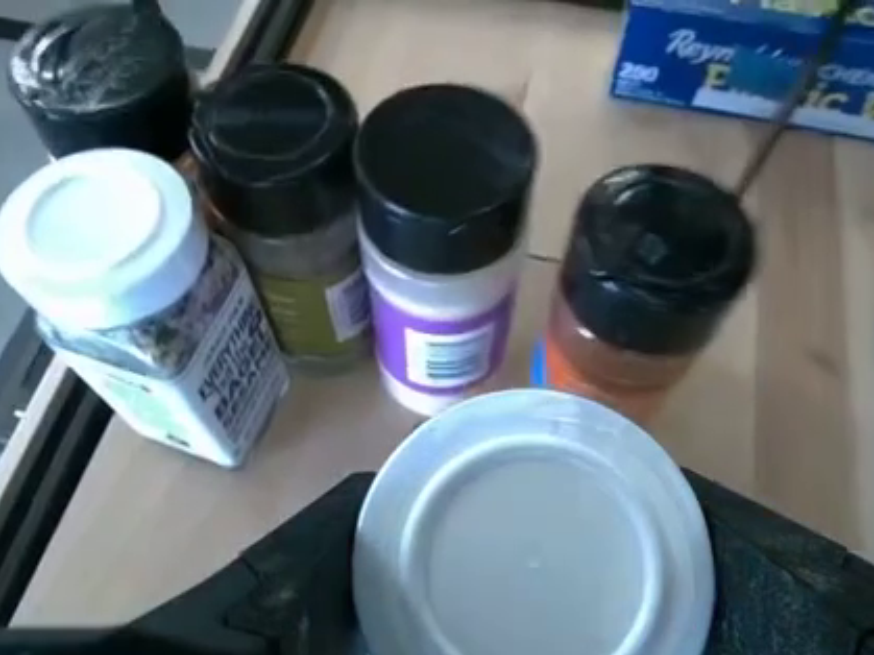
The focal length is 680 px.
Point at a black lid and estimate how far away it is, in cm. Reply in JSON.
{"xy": [443, 149], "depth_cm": 15.9}
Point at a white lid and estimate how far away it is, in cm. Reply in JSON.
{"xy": [101, 240], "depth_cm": 14.8}
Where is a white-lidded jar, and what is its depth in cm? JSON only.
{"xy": [134, 284], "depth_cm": 14.7}
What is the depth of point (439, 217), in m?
0.150
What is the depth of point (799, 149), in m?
0.373
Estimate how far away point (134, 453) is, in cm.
24.2
